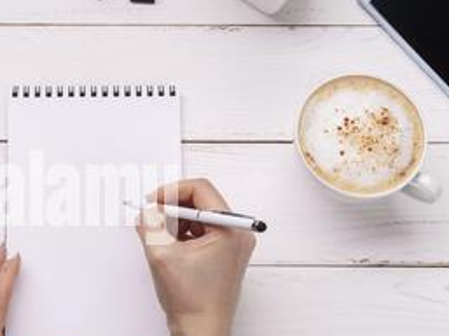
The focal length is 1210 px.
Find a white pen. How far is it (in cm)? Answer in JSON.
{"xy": [212, 217], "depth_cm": 90.8}
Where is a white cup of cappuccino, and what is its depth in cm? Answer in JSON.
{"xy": [366, 140], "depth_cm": 93.8}
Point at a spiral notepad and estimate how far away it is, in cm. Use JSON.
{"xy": [86, 212], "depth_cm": 96.4}
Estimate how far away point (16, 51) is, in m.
0.993
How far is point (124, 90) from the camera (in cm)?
97.9
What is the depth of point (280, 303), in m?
0.957
